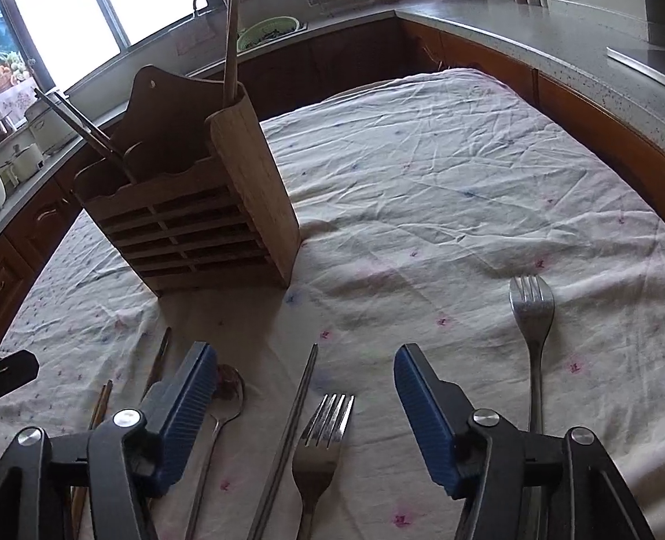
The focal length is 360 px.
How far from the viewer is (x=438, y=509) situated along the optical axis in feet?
0.45

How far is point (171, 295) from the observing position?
0.30 meters

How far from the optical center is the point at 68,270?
0.42m

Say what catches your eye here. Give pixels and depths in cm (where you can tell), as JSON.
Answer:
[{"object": "metal chopstick", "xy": [279, 461], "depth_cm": 17.5}, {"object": "spoon", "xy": [227, 391], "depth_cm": 20.3}, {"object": "wooden utensil holder", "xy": [192, 206], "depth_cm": 22.5}, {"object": "fork", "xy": [322, 443], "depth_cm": 16.8}, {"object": "grey counter", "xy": [585, 33]}]

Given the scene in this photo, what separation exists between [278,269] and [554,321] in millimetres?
193

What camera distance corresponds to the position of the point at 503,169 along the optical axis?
295 millimetres

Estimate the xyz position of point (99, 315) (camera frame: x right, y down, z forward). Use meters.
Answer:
(-0.242, 0.051, 0.314)

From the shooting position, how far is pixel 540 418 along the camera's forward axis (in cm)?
14.9

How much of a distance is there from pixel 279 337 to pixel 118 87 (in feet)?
7.21

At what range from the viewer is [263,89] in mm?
1263

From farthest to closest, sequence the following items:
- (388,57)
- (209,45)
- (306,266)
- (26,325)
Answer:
(209,45) > (388,57) > (26,325) > (306,266)

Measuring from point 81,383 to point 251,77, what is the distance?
1.30 meters

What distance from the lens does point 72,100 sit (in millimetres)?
1664

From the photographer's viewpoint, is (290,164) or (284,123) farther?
(284,123)

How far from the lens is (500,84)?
45.0 cm

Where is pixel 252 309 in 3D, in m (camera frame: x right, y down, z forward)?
(-0.061, 0.030, 0.265)

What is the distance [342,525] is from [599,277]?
0.21 metres

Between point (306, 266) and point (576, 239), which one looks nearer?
point (576, 239)
